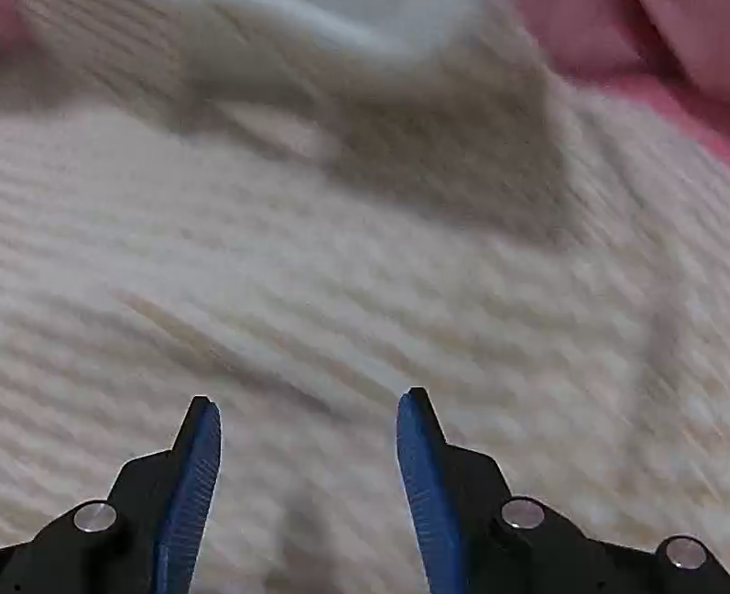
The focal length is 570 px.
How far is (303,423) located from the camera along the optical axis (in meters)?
0.167

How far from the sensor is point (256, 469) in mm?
159

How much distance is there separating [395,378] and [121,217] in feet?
0.430

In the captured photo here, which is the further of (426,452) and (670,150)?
(670,150)

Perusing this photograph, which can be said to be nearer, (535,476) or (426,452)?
(426,452)

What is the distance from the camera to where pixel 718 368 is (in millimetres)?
155

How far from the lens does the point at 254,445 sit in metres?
0.163

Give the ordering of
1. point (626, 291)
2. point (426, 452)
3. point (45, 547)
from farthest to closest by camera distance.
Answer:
point (626, 291) → point (426, 452) → point (45, 547)

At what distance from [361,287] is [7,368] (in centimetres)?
13.7

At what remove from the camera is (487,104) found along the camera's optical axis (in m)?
0.221

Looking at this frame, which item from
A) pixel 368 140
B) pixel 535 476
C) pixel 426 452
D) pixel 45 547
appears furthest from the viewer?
pixel 368 140

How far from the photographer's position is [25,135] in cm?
25.6

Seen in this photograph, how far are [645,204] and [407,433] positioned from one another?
13.9 centimetres

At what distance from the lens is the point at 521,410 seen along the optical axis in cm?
16.3

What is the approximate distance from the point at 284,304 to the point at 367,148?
7.6 centimetres

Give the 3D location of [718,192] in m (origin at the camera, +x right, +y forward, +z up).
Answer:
(0.140, 0.188, 0.039)

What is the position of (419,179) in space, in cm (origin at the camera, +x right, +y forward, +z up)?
(2.1, 21.2, 4.5)

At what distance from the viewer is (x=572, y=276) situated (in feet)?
0.609

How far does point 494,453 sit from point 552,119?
0.453 ft

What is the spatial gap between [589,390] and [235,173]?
156 millimetres

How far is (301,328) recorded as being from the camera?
0.183 metres

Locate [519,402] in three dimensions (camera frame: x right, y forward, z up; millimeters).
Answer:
(47, 165, -32)
